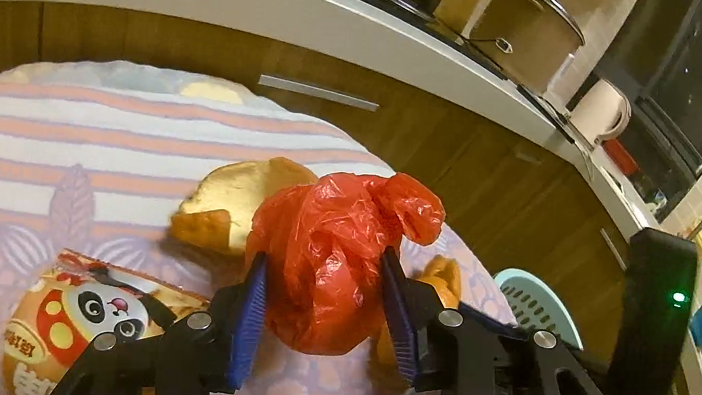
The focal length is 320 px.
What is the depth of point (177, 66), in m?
0.263
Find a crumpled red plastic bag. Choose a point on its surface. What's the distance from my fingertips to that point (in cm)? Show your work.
Where the fingertips would meet: at (325, 263), depth: about 13.1 cm
Crumpled red plastic bag: at (343, 257), depth: about 10.5 cm
Ahead = object depth - fingertip depth = 10.5 - 13.1 = -2.6 cm
Right of the fingertips: about 0.6 cm
Down from the fingertips: about -0.9 cm
Distance = sqrt(ahead^2 + right^2 + down^2) = sqrt((-2.6)^2 + 0.6^2 + (-0.9)^2) = 2.8 cm
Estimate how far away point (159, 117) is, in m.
0.208
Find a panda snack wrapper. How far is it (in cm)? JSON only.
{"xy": [80, 336], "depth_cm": 8.5}
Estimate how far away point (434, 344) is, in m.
0.070
